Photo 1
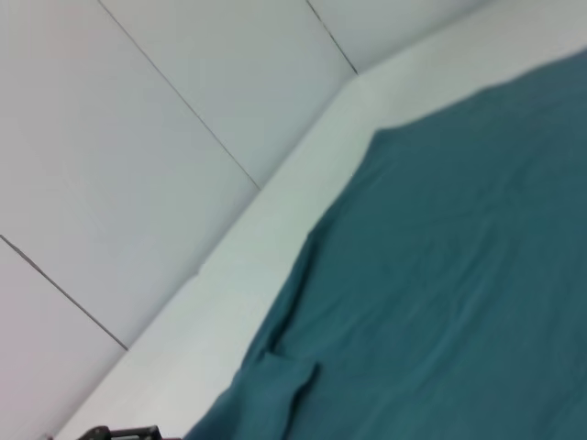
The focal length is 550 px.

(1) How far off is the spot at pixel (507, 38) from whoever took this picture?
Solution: 0.790m
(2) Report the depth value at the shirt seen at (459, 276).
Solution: 0.455m
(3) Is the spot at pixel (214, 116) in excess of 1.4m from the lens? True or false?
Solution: False
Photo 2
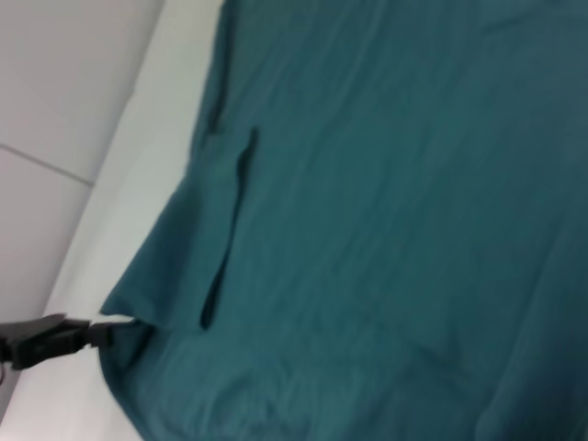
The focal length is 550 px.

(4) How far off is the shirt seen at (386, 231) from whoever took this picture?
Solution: 0.314m
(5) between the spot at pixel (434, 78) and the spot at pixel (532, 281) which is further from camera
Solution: The spot at pixel (434, 78)
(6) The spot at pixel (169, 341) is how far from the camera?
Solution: 0.473m
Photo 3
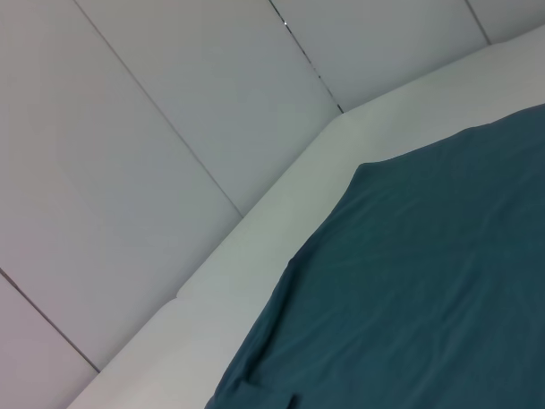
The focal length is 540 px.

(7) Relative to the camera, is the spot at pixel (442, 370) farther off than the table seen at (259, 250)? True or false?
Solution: False
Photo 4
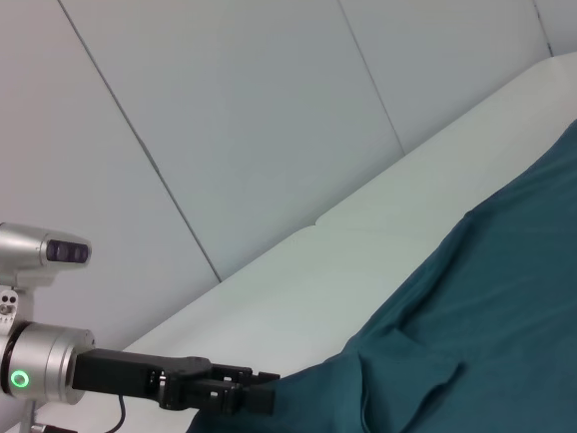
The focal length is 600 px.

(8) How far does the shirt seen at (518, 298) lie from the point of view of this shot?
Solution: 0.473m
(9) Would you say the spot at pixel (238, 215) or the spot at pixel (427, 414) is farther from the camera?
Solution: The spot at pixel (238, 215)
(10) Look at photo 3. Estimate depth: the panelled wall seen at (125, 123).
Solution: 0.955m
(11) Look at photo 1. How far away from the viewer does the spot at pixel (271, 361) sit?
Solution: 0.532m
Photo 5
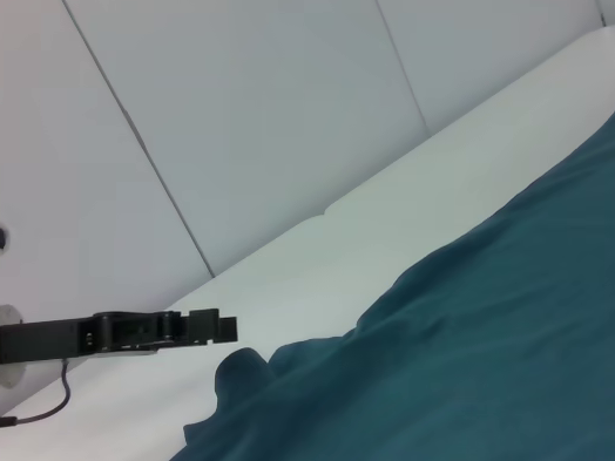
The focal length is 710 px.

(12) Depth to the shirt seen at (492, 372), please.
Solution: 0.446m
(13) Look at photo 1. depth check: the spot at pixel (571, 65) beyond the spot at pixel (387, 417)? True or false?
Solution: True
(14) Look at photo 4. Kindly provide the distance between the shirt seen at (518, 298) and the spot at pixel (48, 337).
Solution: 0.356m
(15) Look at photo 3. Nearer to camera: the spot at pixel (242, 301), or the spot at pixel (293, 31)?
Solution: The spot at pixel (242, 301)
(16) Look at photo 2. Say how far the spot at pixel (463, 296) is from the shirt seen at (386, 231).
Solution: 0.069m
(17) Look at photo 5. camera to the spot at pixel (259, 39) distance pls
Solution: 0.907m
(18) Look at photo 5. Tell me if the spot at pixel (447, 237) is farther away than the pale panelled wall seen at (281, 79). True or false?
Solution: False
